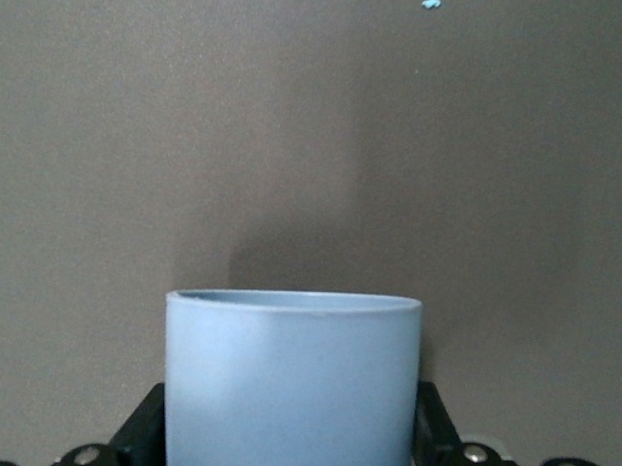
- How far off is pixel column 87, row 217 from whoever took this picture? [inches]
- It's about 7.2 inches away.
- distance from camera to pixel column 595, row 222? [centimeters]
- I'd estimate 18.9 centimeters.
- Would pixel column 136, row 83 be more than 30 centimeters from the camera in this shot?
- no
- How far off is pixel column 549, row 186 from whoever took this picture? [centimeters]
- The camera is 19.0 centimeters from pixel column 549, row 186.
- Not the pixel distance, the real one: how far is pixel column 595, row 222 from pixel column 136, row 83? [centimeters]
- Looks like 19.3 centimeters.
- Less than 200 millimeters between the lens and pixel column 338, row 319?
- yes
